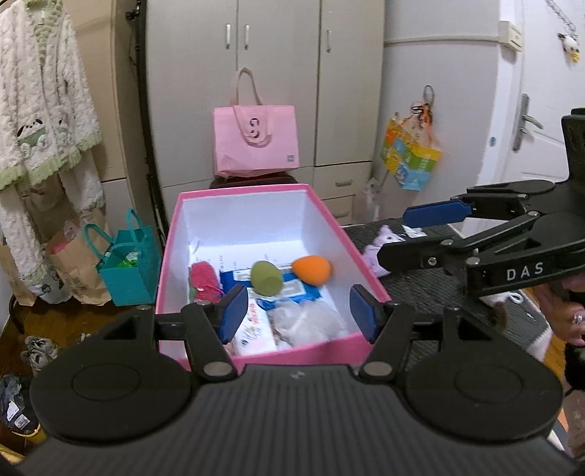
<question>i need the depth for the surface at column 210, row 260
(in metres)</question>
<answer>approximately 0.424 metres</answer>
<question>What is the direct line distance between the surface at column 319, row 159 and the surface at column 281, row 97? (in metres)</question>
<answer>approximately 0.349 metres</answer>
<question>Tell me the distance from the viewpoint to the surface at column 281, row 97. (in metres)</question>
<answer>approximately 1.041 metres</answer>
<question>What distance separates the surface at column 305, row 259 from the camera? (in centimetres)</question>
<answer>approximately 36.2 centimetres</answer>
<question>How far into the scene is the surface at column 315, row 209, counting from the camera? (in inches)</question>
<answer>approximately 15.6 inches</answer>
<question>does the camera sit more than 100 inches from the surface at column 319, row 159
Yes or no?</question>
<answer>no</answer>
